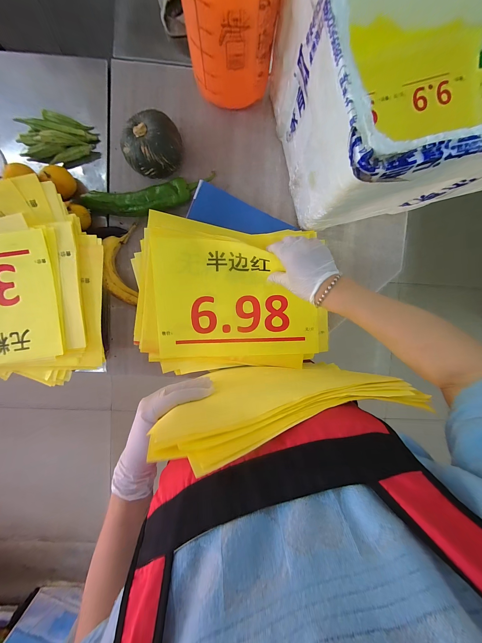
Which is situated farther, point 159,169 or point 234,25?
point 159,169

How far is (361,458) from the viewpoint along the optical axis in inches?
7.21

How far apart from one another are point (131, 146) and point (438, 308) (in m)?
2.131

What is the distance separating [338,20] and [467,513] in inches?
16.73

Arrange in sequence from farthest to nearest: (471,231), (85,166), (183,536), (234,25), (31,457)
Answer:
1. (31,457)
2. (471,231)
3. (85,166)
4. (234,25)
5. (183,536)

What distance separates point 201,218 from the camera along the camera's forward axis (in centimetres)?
40.2

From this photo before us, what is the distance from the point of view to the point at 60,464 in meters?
1.629

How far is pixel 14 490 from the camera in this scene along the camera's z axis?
1.423 metres

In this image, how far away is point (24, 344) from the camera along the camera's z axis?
0.382 metres

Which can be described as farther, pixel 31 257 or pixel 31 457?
pixel 31 457

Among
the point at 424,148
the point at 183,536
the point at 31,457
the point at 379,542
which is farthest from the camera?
the point at 31,457

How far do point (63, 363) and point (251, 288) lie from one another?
1.158ft

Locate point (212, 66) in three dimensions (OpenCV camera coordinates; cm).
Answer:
(-4.3, -39.0, 34.3)

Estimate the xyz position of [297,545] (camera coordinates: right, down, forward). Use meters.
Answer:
(0.038, 0.150, 0.151)

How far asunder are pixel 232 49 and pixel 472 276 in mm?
1866

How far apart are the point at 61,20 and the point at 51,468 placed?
246.3 centimetres

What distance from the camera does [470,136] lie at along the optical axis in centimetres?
22.9

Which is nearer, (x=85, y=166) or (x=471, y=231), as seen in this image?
(x=85, y=166)

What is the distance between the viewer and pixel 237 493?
0.182 meters

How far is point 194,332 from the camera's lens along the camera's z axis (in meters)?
0.415

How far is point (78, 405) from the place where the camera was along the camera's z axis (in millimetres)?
1763

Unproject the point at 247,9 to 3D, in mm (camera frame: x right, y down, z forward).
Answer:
(9, -391, 281)

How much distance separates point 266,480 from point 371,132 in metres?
0.342
